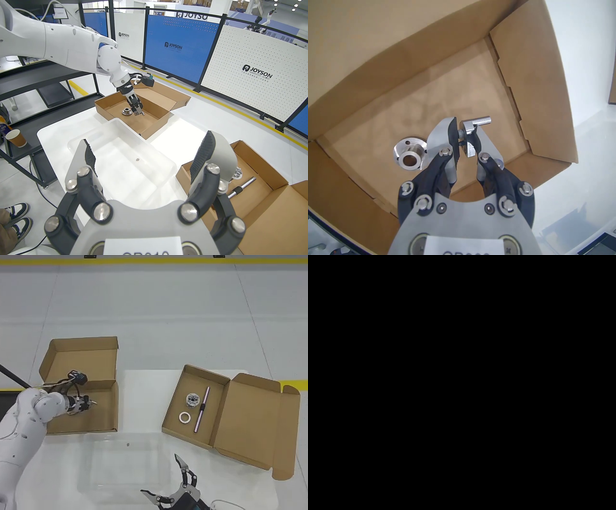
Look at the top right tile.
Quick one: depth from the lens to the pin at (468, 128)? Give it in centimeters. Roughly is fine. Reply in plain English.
Relative to the camera, the pin at (468, 128) sits at a depth of 13 centimeters.
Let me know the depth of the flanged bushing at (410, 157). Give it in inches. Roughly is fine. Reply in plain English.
The camera sees the flanged bushing at (410, 157) at a depth of 7 inches.
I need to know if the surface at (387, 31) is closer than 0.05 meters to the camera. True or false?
False.
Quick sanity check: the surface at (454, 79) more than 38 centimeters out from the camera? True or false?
False.
